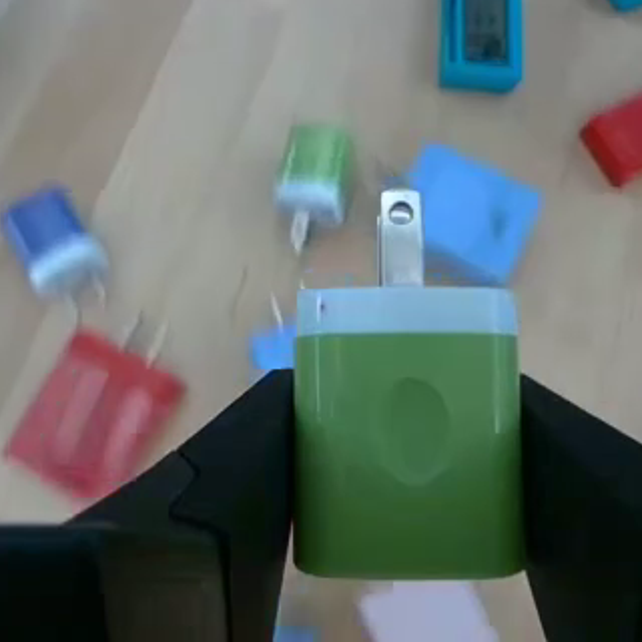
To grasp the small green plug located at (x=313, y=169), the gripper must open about three centimetres.
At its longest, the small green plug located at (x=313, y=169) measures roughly five centimetres.
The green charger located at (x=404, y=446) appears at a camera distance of eight centimetres.
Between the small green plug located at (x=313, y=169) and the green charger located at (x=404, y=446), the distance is twenty centimetres.
